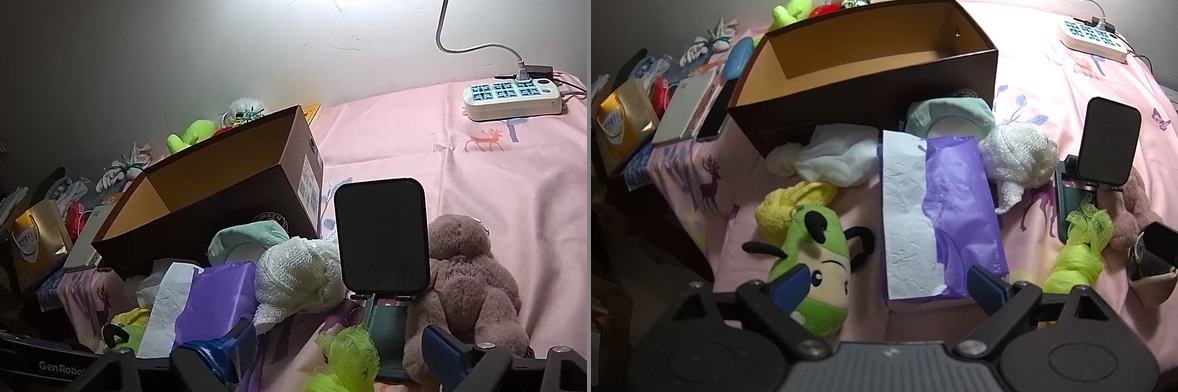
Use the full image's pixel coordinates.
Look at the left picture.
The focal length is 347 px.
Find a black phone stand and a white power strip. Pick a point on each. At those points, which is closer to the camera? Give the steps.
Black phone stand: at (381, 238), depth: about 25.9 cm
White power strip: at (513, 101), depth: about 47.7 cm
Depths: 25.9 < 47.7
Closer: black phone stand
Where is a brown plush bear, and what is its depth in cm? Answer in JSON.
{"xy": [463, 285], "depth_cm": 25.7}
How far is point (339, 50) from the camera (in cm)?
67.1
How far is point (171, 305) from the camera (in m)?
0.303
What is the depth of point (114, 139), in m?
0.932
